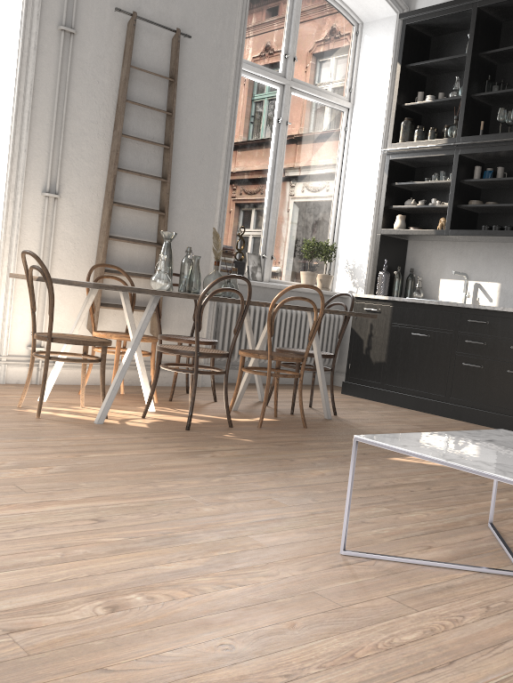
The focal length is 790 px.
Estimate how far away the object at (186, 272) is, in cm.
518.6
